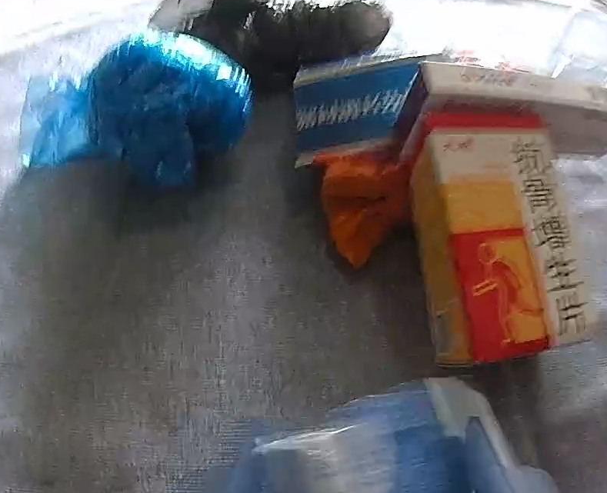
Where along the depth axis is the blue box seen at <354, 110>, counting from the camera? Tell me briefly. About 19.3 cm from the camera.
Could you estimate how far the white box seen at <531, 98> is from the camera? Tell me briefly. Depth: 14.5 cm.
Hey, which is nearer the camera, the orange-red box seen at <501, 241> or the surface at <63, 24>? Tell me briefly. It's the orange-red box seen at <501, 241>.
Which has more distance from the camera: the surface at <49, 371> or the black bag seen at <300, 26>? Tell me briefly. Looks like the black bag seen at <300, 26>.
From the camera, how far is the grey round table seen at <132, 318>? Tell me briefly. I'd say 18.6 cm.
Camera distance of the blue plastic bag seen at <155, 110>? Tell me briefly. Estimated at 18.1 cm.
